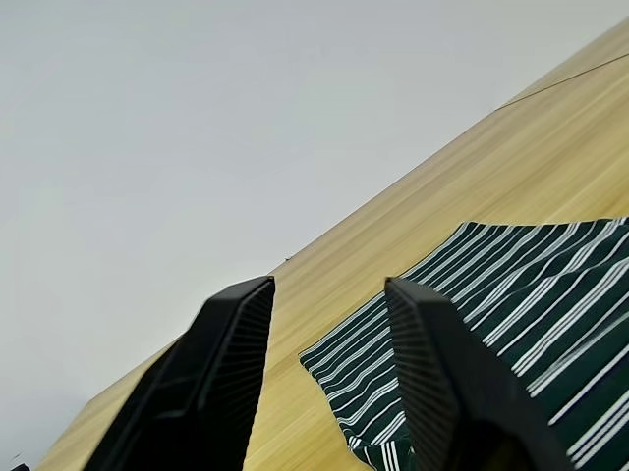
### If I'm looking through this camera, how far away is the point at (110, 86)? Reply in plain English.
From the lens, the point at (110, 86) is about 59.6 centimetres away.

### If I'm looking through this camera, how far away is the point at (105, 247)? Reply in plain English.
From the lens, the point at (105, 247) is about 67.1 centimetres away.

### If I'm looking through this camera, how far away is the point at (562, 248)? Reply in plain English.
From the lens, the point at (562, 248) is about 27.9 centimetres away.

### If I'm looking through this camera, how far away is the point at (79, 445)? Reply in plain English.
From the lens, the point at (79, 445) is about 49.2 centimetres away.

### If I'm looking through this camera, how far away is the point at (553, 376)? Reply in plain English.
From the lens, the point at (553, 376) is about 18.3 centimetres away.

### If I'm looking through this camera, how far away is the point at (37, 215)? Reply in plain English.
From the lens, the point at (37, 215) is about 61.8 centimetres away.

